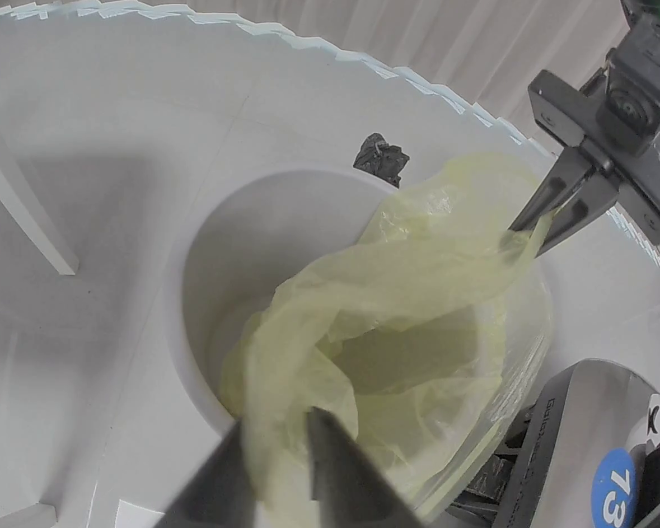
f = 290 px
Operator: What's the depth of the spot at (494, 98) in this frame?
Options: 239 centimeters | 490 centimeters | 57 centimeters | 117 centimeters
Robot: 117 centimeters
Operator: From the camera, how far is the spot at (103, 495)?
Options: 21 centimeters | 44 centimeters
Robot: 21 centimeters
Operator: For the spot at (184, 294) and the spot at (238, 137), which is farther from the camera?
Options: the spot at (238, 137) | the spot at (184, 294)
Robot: the spot at (238, 137)
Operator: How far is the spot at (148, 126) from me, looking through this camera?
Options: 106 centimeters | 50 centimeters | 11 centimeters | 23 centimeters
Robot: 50 centimeters
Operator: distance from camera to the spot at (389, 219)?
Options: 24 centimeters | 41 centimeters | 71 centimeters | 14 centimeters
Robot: 24 centimeters
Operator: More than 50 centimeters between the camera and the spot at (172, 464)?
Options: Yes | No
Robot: No
